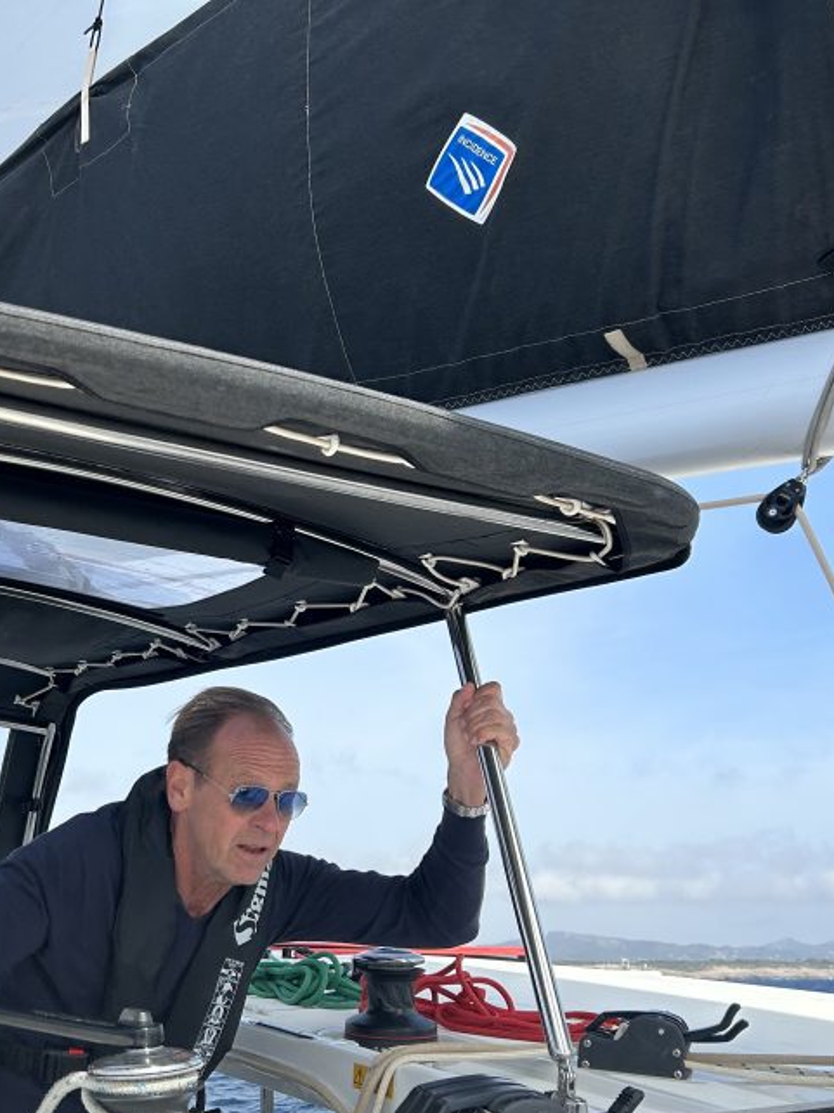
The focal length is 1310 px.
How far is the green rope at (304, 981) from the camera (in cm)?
362.1
